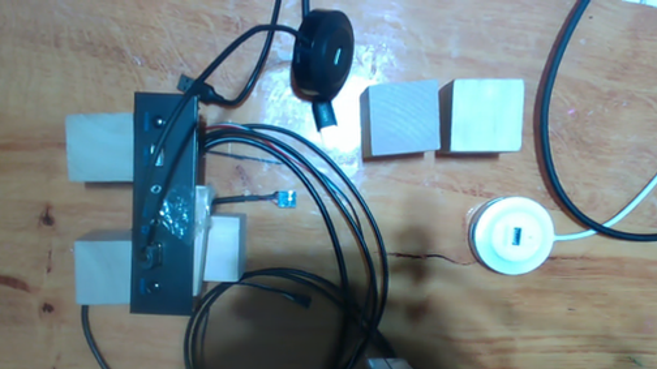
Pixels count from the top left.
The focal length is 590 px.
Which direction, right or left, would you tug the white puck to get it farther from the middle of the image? Right.
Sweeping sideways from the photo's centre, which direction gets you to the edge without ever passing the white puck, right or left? Left.
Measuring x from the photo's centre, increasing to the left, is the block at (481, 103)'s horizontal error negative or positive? Negative.
